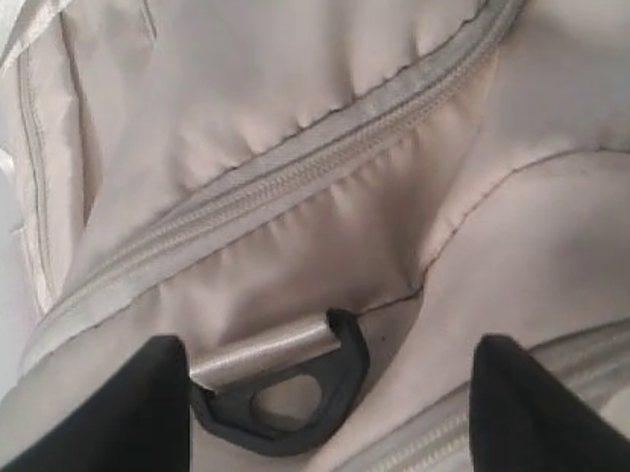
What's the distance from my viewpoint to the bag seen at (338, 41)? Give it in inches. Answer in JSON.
{"value_in": 7.3}
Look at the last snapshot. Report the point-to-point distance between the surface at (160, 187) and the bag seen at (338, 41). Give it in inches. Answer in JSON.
{"value_in": 2.3}
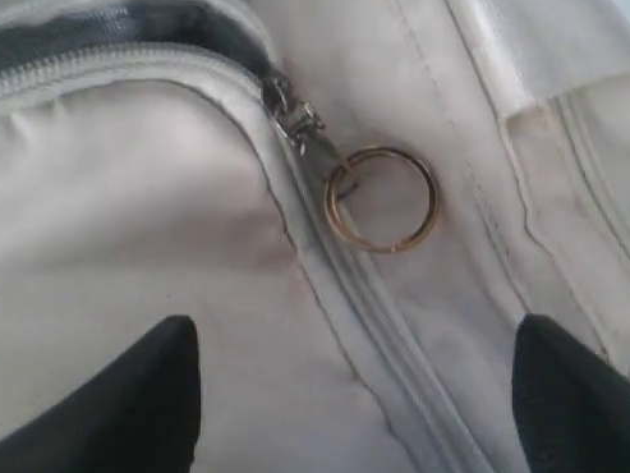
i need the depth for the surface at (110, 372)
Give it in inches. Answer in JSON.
{"value_in": 3.8}
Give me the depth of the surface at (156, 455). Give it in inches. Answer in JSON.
{"value_in": 4.0}
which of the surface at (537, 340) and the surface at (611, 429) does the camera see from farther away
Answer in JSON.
{"value": "surface at (537, 340)"}
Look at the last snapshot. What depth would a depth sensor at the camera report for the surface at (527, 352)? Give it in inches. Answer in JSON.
{"value_in": 4.3}
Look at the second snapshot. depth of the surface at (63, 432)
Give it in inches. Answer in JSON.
{"value_in": 3.2}
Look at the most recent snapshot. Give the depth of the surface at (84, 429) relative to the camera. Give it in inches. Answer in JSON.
{"value_in": 3.2}
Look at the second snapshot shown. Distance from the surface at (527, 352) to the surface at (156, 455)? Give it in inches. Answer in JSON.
{"value_in": 2.5}
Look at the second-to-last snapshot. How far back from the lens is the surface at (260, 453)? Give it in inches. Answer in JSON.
{"value_in": 7.3}
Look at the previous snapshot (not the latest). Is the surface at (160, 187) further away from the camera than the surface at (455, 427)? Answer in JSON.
{"value": true}
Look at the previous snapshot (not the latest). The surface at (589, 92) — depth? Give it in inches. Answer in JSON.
{"value_in": 6.8}
